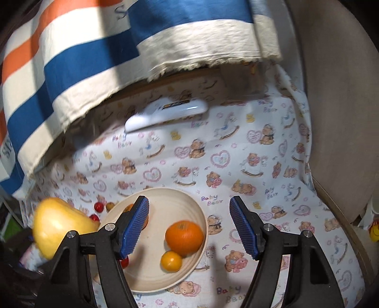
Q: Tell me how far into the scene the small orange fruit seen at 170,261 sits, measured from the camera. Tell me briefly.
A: The camera sees the small orange fruit seen at 170,261 at a depth of 14.9 cm.
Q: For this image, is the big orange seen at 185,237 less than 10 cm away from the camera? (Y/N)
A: N
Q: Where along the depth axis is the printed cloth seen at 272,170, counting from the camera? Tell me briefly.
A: Along the camera's viewing axis, the printed cloth seen at 272,170 is 24.2 cm out.
